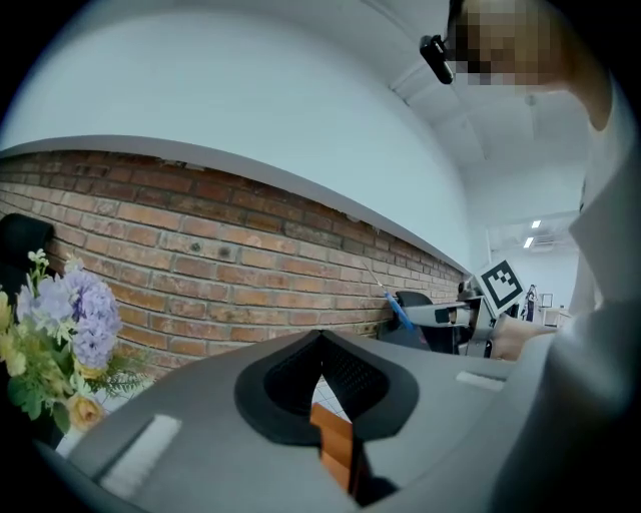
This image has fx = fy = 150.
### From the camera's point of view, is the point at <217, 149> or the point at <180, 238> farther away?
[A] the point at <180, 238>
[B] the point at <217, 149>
A

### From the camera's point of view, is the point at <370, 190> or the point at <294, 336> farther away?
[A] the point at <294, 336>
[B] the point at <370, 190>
B

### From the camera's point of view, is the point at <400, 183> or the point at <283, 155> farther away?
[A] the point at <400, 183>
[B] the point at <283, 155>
A

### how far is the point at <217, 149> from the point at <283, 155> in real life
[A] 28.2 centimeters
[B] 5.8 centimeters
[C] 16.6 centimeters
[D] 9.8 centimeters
C

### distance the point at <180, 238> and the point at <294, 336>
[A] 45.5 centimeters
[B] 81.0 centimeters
A

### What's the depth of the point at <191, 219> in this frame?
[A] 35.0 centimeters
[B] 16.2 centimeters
A

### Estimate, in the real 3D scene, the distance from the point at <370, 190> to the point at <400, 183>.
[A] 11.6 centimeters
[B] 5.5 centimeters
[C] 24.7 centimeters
C

